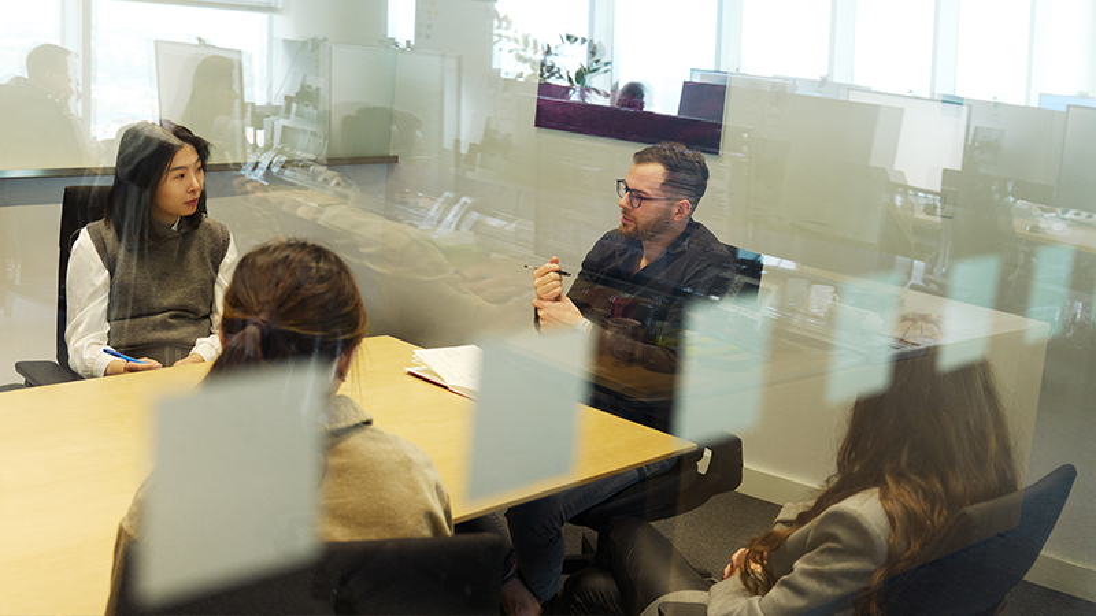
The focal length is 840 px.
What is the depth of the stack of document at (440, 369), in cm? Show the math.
Edges: (408, 371), (481, 371)
Physical size ≈ 15.2 cm
Size in the image = 481 - 408 = 73 px
Depth = focal length · physical size / size in the image = 840 · 15.2 / 73 = 174.9 cm
